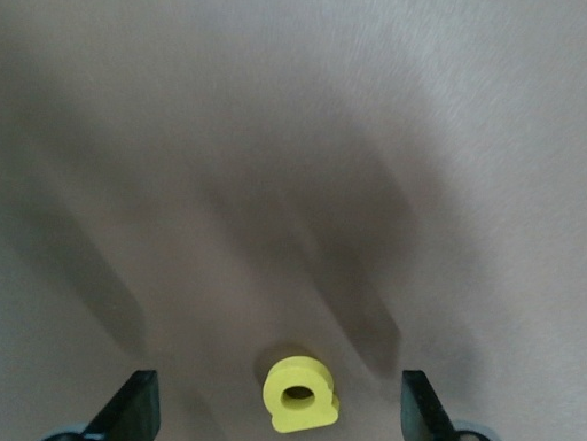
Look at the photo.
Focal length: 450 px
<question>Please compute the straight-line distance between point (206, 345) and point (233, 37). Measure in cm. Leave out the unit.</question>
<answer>10</answer>
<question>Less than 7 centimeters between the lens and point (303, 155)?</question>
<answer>no</answer>
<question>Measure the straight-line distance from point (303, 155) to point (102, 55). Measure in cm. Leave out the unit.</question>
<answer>7</answer>
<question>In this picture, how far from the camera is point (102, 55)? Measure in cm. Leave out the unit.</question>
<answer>14</answer>
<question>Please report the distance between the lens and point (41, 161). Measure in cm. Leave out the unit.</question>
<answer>15</answer>
